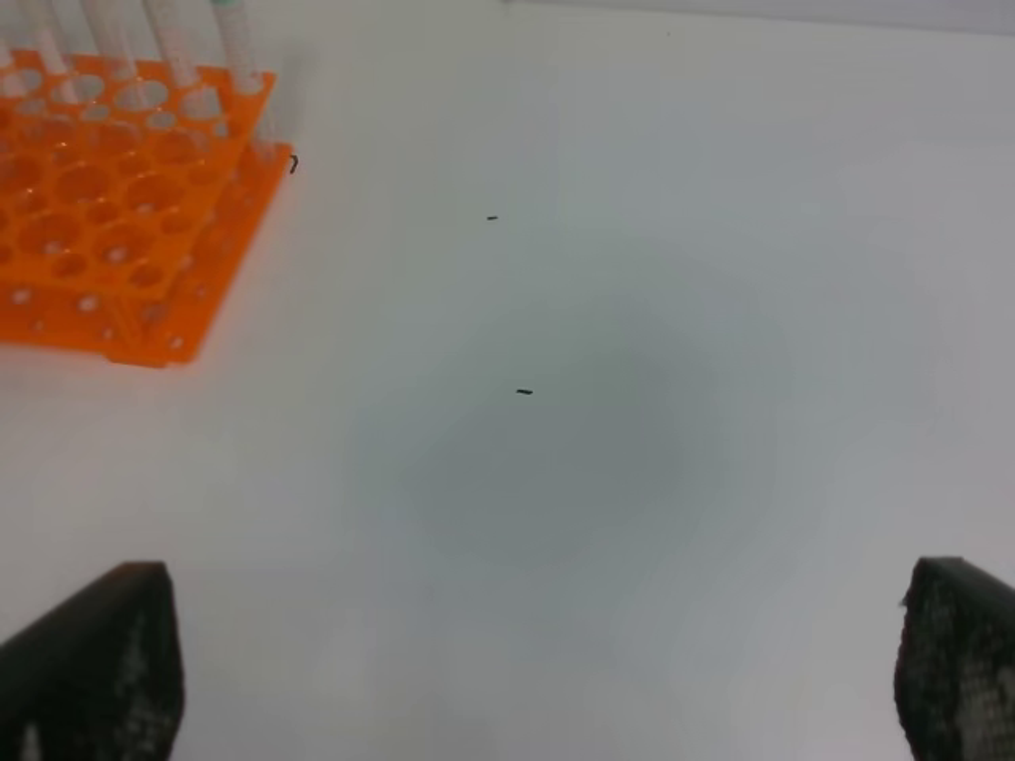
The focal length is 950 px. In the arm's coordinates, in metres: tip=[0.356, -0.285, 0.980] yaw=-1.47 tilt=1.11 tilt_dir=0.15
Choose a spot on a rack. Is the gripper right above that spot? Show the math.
Rack: pixel (121, 221)
Going straight down, the gripper lands: below the picture
Error right in the picture ≈ -0.210 m
Error up in the picture ≈ 0.320 m
Picture right, in the arm's axes = (cos(yaw), sin(yaw)) = (cos(-1.47), sin(-1.47)) = (0.101, -0.995)
Picture up, in the arm's axes = (-sin(yaw), cos(yaw)) = (0.995, 0.101)
Move = error right × picture right + error up × picture up = -0.210 × (0.101, -0.995) + 0.320 × (0.995, 0.101) = (0.297, 0.241) m
Target = tip + move = (0.356, -0.285) + (0.297, 0.241) = (0.653, -0.044) m
Distance to move = √(0.297² + 0.241²) = 0.382 m
Lined up (within 0.02 m)? 0.382 ≥ 0.02, so no
